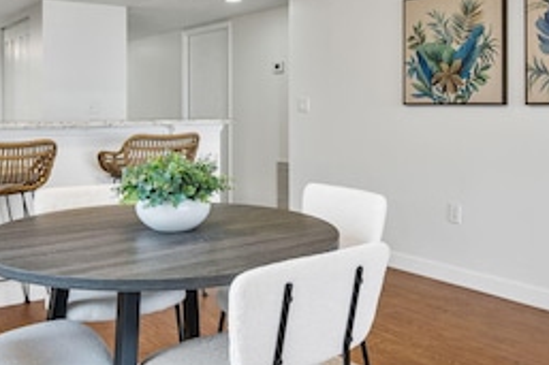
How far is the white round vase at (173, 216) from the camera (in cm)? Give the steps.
Endpoints: (135, 213), (210, 211)
Real size: about 23.2 cm
Apparent size = sqrt((210 - 135)^2 + (213 - 211)^2) = 75 px
Focal length: about 600 px
Distance from the camera = focal length * real size / apparent size = 600 * 23.2 / 75 = 185.6 cm
